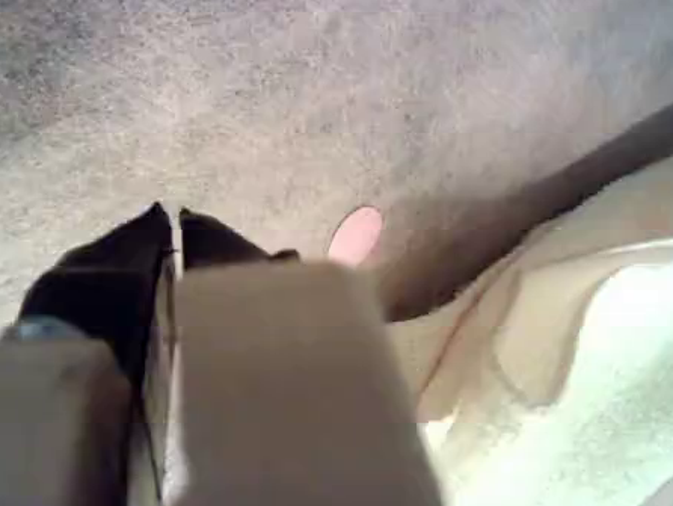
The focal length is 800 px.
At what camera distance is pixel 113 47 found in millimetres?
81

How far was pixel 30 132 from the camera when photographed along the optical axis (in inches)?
3.12

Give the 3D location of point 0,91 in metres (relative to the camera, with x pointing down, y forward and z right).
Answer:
(-0.016, 0.075, -0.032)

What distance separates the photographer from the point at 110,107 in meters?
0.084

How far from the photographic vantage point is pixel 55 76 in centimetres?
7.8

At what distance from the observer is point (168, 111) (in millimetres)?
90

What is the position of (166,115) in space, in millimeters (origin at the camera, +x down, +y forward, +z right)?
(-16, 90, -19)

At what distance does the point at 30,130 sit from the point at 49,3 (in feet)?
0.042

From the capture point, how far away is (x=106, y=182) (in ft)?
0.291

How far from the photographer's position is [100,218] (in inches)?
3.57

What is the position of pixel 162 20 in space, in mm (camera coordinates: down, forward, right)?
(-24, 83, -18)

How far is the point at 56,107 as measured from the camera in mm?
80

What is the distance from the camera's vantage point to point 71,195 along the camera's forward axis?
0.086 meters
